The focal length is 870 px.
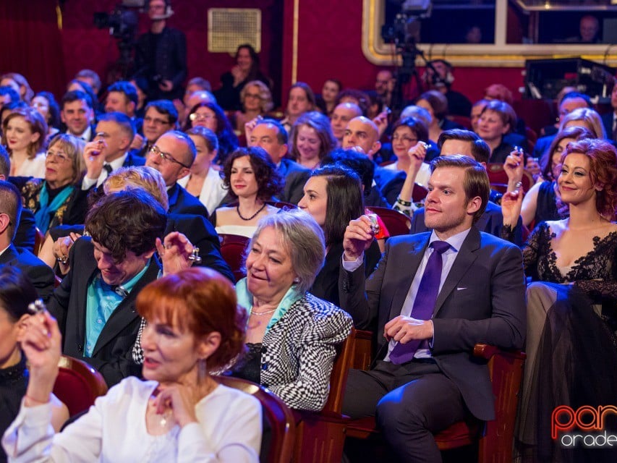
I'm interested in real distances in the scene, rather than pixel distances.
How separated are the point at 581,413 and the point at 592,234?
830 millimetres

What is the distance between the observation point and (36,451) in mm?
1892

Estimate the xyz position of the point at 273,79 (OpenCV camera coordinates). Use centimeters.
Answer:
(-46, -196, 1129)

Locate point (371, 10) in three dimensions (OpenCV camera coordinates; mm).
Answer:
(731, -2568, 10114)

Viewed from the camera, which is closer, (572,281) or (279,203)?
(572,281)

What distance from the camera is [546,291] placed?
3.15m

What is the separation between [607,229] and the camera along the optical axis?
3566 millimetres

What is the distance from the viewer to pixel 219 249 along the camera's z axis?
3.66m

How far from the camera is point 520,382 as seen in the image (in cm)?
308

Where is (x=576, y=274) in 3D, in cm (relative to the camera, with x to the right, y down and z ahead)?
(110, 18, 354)

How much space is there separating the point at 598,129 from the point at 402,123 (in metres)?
1.30

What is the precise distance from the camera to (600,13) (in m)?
9.69

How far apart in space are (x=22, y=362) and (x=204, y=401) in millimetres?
557

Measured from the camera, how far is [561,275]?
3.58 meters

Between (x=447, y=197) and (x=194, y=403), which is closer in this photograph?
(x=194, y=403)

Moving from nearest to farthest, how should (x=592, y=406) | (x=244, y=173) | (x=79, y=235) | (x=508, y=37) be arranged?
1. (x=592, y=406)
2. (x=79, y=235)
3. (x=244, y=173)
4. (x=508, y=37)

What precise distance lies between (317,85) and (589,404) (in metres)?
7.79

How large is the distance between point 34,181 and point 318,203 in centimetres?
229

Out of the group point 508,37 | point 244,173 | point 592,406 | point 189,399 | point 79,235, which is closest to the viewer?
point 189,399

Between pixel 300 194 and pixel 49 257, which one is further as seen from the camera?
pixel 300 194

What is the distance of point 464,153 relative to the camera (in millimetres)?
4459

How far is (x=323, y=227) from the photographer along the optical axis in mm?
3535

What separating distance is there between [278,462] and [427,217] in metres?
1.37
